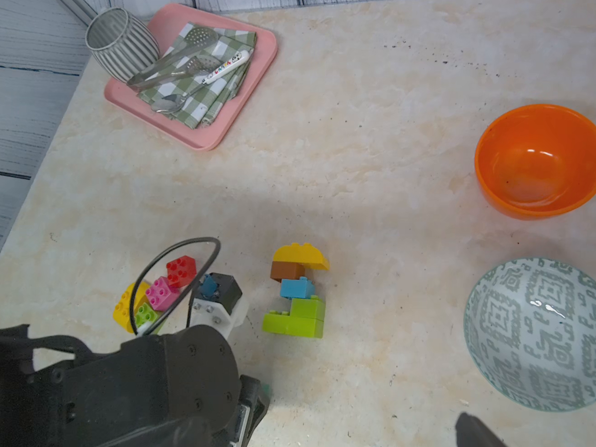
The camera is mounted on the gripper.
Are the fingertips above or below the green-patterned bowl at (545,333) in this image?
Below.
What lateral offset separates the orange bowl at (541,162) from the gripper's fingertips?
Right: 21.1 cm.
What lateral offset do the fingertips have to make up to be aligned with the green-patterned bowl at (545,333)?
Right: 19.4 cm.
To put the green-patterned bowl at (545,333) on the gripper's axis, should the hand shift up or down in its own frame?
Down.
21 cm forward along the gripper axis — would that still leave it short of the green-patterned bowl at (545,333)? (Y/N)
N.
